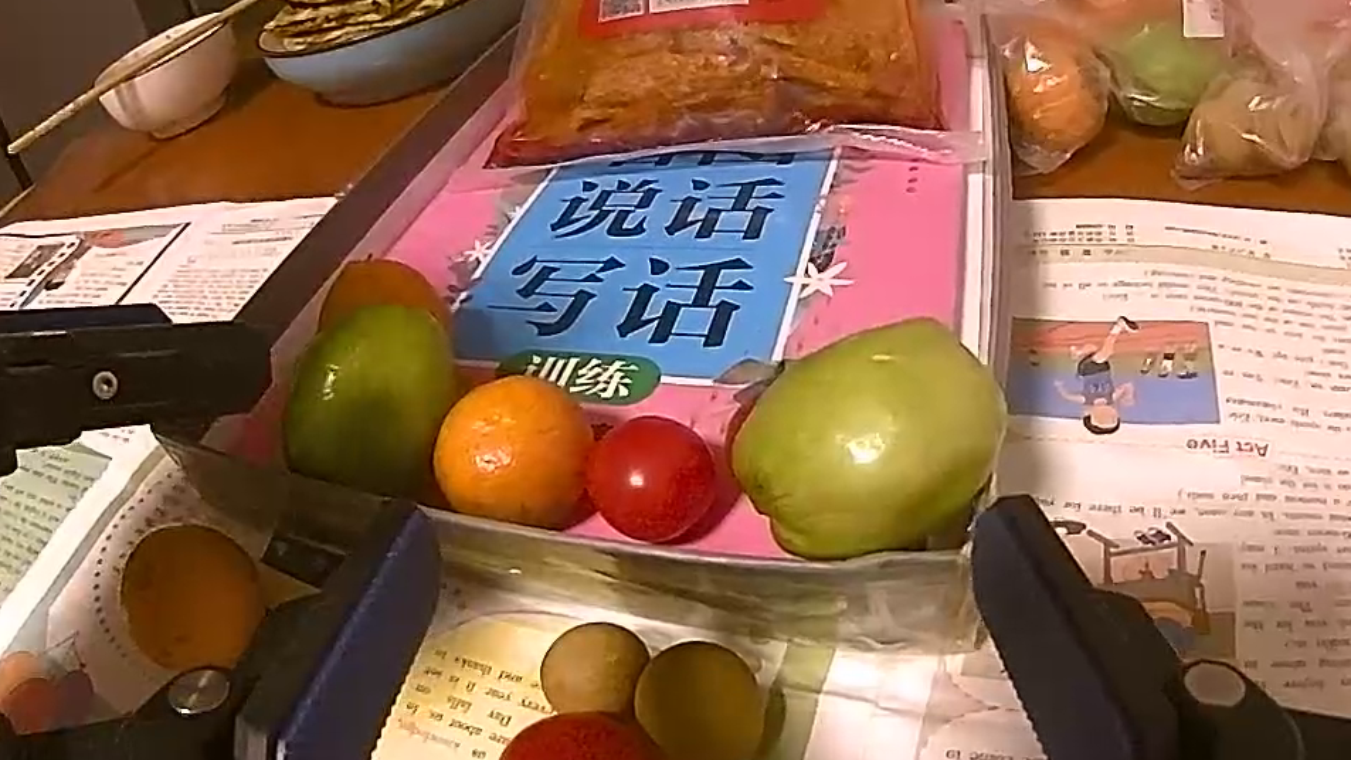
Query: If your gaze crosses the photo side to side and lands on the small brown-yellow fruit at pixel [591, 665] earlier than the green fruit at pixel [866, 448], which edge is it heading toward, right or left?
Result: Right
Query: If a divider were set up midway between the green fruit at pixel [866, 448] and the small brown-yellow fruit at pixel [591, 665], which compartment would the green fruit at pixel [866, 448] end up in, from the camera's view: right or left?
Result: Right
